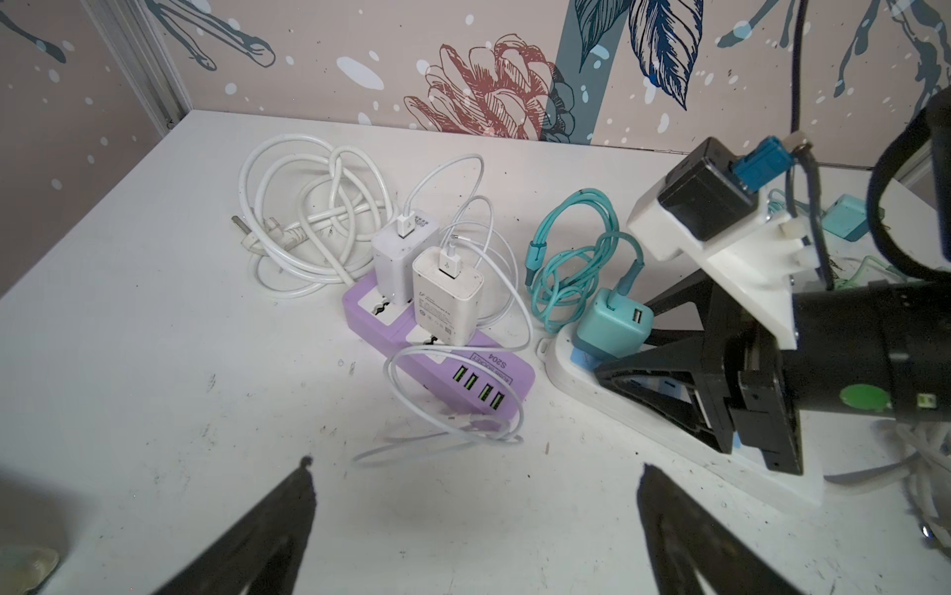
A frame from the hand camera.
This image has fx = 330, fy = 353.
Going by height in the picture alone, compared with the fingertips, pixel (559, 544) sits lower.
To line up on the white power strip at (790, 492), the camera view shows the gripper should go down.
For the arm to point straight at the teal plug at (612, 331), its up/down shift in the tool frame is 3.9 cm down.
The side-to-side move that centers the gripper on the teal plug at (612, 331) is 9.6 cm to the right.
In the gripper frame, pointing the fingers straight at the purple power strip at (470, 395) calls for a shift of 0.2 cm to the left and 7.5 cm down.
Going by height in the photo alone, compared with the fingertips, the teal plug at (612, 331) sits higher.
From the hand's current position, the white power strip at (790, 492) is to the right.
